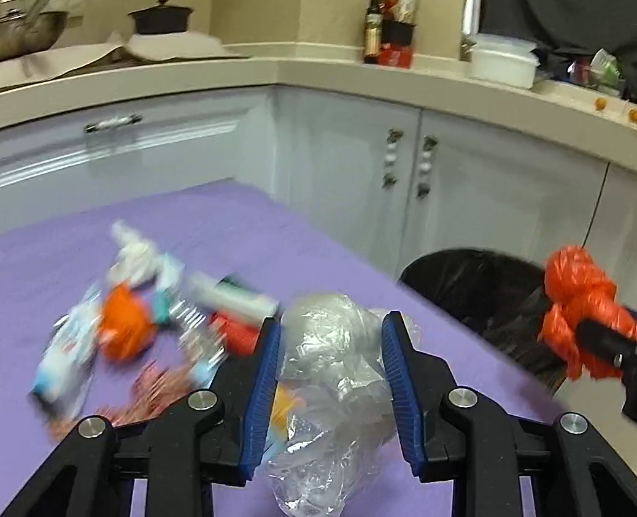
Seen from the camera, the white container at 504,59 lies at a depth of seventy-two centimetres.
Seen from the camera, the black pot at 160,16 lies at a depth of seventy-eight centimetres.
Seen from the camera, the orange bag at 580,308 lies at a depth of eighteen centimetres.
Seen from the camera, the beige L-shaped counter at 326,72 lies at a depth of seventy-one centimetres.
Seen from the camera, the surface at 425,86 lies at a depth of fifty-seven centimetres.
